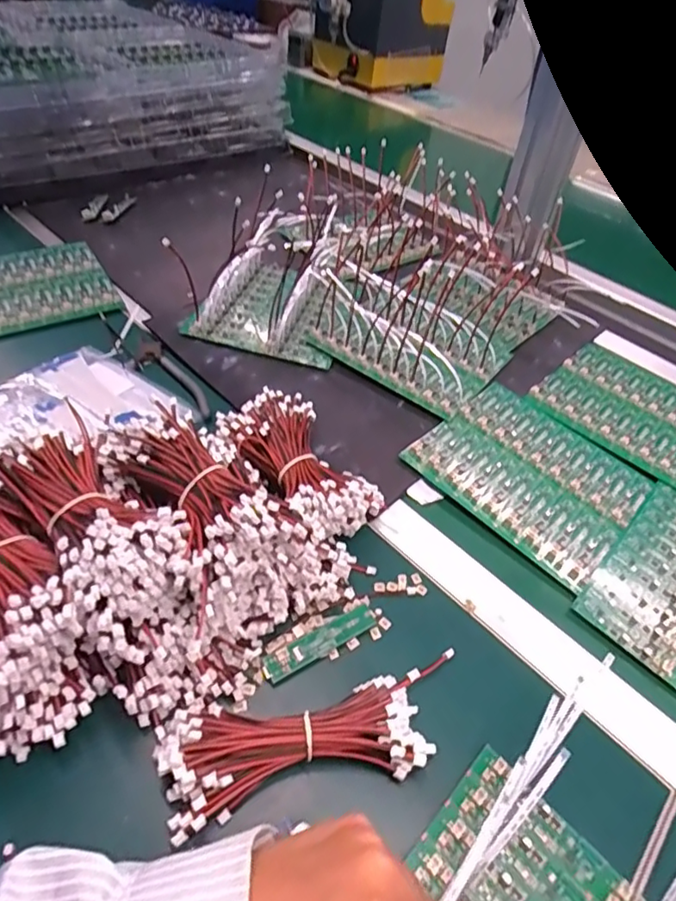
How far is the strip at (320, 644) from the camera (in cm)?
40.1
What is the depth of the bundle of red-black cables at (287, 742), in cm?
34.0
